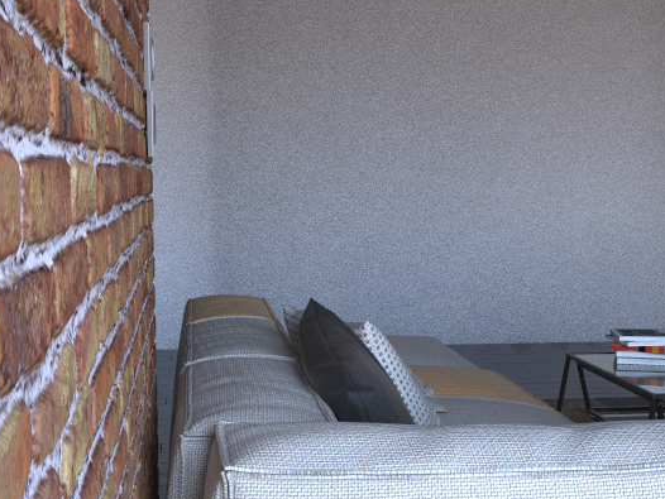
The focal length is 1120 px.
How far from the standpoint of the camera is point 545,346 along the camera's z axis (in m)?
6.77

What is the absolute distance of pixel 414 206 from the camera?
22.2ft

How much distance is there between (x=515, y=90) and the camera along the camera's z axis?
6.80m

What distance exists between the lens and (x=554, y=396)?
5.26 meters

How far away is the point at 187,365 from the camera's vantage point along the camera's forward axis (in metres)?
2.43

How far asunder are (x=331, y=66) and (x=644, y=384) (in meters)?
3.72

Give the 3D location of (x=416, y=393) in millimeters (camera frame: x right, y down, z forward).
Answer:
(188, 322, 2490)

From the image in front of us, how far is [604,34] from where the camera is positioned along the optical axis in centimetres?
685

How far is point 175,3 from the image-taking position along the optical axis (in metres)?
6.52

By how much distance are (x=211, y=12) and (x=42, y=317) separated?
608 centimetres

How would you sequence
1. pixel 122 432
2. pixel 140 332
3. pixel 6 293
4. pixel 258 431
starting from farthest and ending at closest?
pixel 140 332
pixel 258 431
pixel 122 432
pixel 6 293

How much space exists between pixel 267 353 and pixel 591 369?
1.65 meters

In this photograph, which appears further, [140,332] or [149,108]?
[149,108]

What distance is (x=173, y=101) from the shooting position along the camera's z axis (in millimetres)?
6561

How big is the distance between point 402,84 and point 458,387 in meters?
3.65

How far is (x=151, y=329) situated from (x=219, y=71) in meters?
4.44

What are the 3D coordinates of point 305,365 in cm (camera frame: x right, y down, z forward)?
(-5, 24, 226)

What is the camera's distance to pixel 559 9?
22.3 ft

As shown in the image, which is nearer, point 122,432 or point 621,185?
point 122,432

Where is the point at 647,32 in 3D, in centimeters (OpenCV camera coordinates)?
(191, -131, 688)

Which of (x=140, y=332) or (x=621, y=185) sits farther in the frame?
(x=621, y=185)

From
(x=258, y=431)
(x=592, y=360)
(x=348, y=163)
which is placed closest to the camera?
(x=258, y=431)

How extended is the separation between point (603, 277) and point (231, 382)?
516cm
